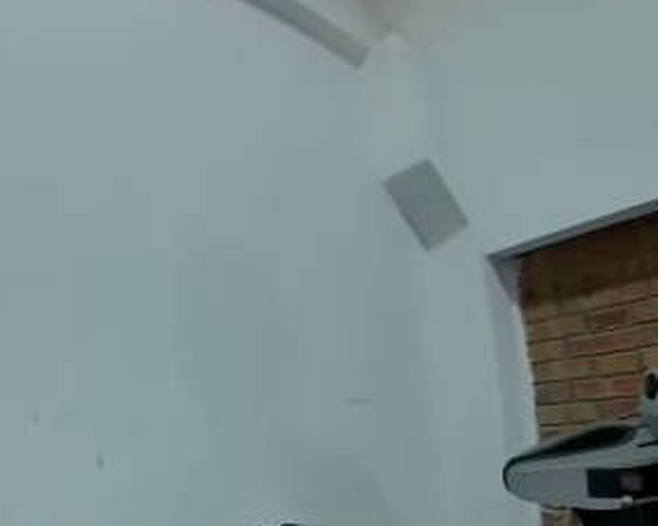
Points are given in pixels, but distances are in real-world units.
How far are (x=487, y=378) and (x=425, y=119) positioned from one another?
0.817 m

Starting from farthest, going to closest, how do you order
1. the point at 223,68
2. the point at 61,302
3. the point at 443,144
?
the point at 443,144 → the point at 223,68 → the point at 61,302

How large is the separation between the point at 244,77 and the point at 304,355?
681 millimetres

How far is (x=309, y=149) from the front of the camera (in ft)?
2.955

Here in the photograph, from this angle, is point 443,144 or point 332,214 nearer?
point 332,214

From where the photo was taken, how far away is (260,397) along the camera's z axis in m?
0.549

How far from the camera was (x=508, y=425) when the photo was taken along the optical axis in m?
0.849

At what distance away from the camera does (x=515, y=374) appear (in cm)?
96.6

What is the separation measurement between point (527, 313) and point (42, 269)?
124.5 cm

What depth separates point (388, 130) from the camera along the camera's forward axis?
1.148 metres

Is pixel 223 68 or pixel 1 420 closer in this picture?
pixel 1 420

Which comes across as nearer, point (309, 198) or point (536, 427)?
point (309, 198)

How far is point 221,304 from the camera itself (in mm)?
567

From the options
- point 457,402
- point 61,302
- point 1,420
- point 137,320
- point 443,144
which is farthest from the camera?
point 443,144

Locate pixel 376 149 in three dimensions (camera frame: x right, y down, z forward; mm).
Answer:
(150, -359, 1134)

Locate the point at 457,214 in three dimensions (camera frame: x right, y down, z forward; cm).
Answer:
(37.7, -15.1, 104.9)

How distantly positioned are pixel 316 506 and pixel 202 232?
54.3 centimetres

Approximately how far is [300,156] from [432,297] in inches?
22.10

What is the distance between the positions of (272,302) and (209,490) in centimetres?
34.9

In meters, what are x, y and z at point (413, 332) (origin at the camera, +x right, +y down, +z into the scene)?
(0.233, 0.183, 0.940)

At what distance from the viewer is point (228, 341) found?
54.9 cm

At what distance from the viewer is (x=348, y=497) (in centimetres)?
59.4

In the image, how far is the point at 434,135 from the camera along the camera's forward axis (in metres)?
1.155
